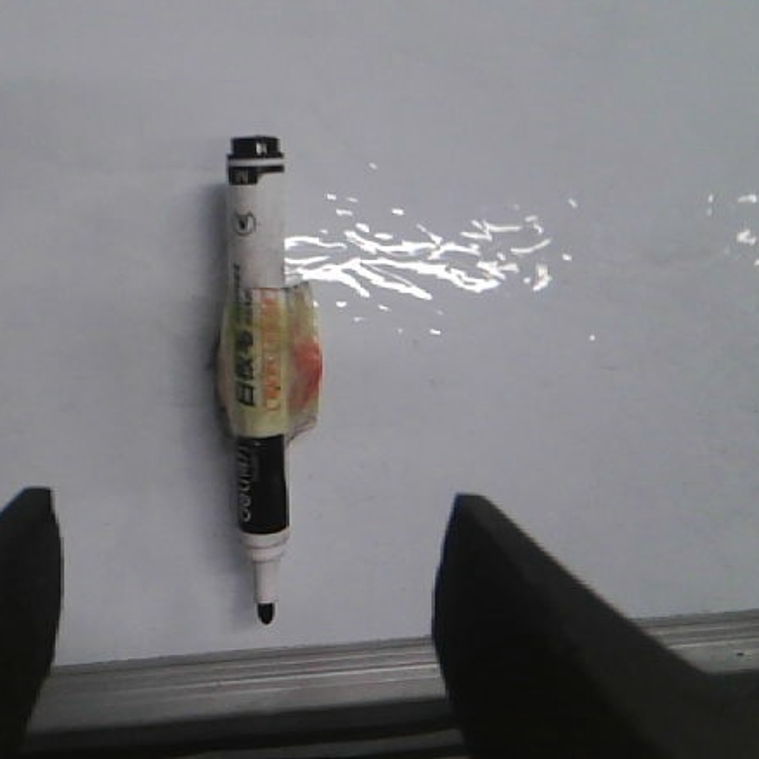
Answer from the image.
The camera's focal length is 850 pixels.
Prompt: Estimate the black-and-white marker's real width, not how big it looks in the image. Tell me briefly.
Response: Around 1.4 centimeters across.

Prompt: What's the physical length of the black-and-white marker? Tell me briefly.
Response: I'd say 13.6 centimeters.

